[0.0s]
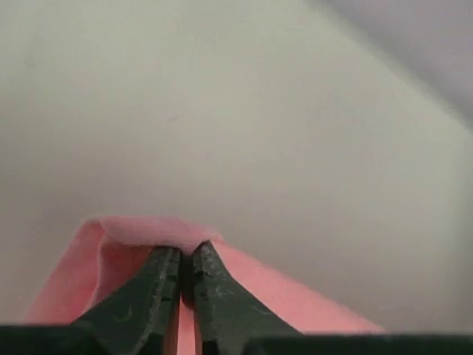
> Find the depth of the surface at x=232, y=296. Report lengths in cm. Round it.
10
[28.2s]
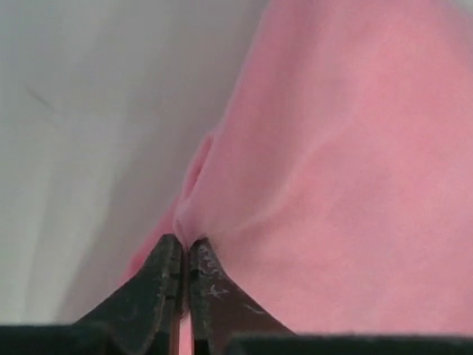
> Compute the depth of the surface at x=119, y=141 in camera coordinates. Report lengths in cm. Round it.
19
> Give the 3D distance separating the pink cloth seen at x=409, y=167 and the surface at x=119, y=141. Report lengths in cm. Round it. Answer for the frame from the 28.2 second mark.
11
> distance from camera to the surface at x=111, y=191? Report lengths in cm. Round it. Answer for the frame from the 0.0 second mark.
40
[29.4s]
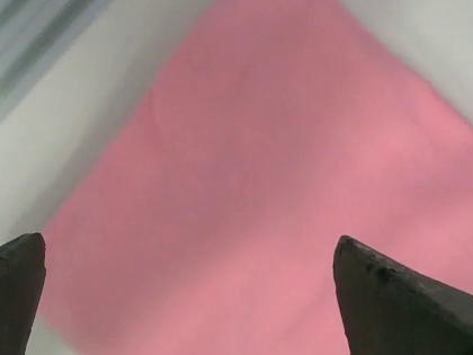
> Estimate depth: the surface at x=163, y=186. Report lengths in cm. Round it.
26
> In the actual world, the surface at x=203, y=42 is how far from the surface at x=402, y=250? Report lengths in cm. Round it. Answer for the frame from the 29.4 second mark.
16
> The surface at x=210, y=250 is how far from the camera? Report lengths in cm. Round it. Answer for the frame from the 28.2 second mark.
13
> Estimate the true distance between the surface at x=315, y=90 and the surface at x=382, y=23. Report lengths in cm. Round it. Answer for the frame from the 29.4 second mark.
5
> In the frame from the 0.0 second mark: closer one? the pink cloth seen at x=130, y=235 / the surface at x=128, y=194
pink cloth seen at x=130, y=235
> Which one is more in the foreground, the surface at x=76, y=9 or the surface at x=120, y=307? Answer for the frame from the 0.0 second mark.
surface at x=120, y=307
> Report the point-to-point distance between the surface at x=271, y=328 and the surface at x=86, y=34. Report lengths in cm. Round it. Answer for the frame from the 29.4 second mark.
19
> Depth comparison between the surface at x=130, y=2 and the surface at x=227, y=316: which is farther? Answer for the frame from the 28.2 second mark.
surface at x=130, y=2
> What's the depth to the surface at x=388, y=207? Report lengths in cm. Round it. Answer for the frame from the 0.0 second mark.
56
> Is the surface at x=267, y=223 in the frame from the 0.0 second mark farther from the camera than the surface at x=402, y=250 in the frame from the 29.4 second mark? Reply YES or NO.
YES
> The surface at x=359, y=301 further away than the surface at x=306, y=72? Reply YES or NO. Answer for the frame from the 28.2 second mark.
YES
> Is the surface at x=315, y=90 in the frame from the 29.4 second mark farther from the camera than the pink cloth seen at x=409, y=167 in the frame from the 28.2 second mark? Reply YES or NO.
YES
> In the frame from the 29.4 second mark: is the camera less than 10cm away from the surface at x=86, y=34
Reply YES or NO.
NO
